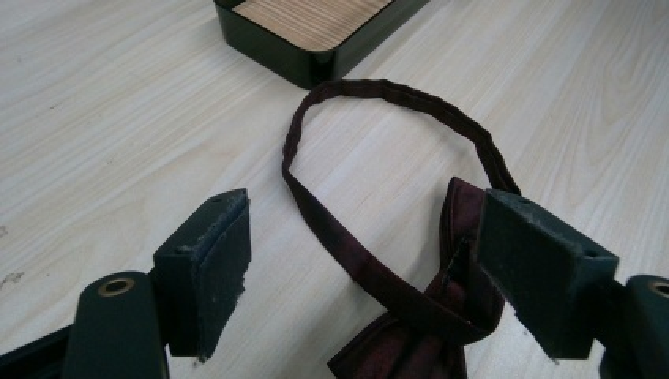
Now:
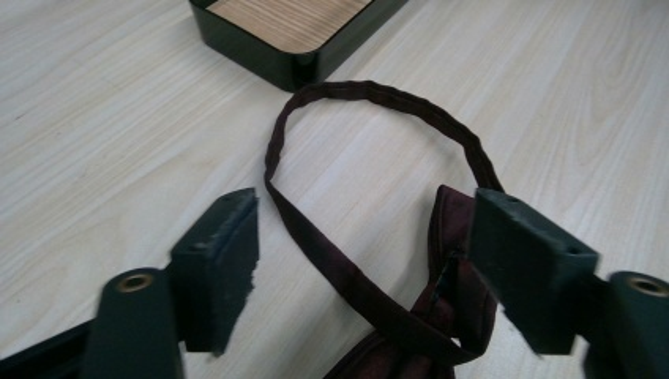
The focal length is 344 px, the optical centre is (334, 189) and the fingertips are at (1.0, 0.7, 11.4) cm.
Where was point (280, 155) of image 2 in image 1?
[298, 147]
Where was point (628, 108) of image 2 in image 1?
[639, 111]
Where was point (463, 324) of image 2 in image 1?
[474, 304]
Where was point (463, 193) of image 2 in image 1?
[474, 185]
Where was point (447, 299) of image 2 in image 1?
[458, 282]
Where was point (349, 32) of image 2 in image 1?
[365, 34]
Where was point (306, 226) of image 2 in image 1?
[322, 214]
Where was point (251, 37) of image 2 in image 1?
[273, 36]
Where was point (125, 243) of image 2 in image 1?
[148, 225]
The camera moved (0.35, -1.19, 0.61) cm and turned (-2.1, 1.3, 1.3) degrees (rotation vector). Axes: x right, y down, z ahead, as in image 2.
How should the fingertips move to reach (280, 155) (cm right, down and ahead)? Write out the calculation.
Same point in image 1: (298, 147)
Lens distortion: small
Without the rotation = (298, 147) rotated by (2.1, -1.3, -1.3) degrees = (289, 135)
Parallax in y = 135 - 155 = -20 px
Pixels from centre = 135 - 189 = -54 px
Depth = (focal length * move down - pixels from centre * move ahead) / parallax = (344 * (-1.19) - (-54) * 0.61) / (-20) = (-409.36 - (-32.94)) / (-20) = -376.42 / (-20) = 18.8 cm
Right of the camera = (x - centre x) * depth / focal length = (280 - 334) * 18.8 / 344 = -3.0 cm
Down from the camera = (y - centre y) * depth / focal length = (155 - 189) * 18.8 / 344 = -1.9 cm
From the fingertips = (right, down, depth) - fingertips = (-3.0, -1.9, 18.8) - (1.0, 0.7, 11.4) = (-4.0, -2.6, 7.4) cm
Between the fingers? no
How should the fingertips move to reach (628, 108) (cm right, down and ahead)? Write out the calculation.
Same point in image 1: (639, 111)
Lens distortion: small
Without the rotation = (639, 111) rotated by (2.1, -1.3, -1.3) degrees = (626, 93)
Parallax in y = 93 - 108 = -15 px
Pixels from centre = 93 - 189 = -96 px
Depth = (focal length * move down - pixels from centre * move ahead) / parallax = (344 * (-1.19) - (-96) * 0.61) / (-15) = (-409.36 - (-58.56)) / (-15) = -350.8 / (-15) = 23.4 cm
Right of the camera ≈ 20.3 cm
Down from the camera ≈ -5.6 cm
From the fingertips = (right, down, depth) - fingertips = (20.3, -5.6, 23.4) - (1.0, 0.7, 11.4) = (19.3, -6.3, 12.0) cm
Between the fingers? no
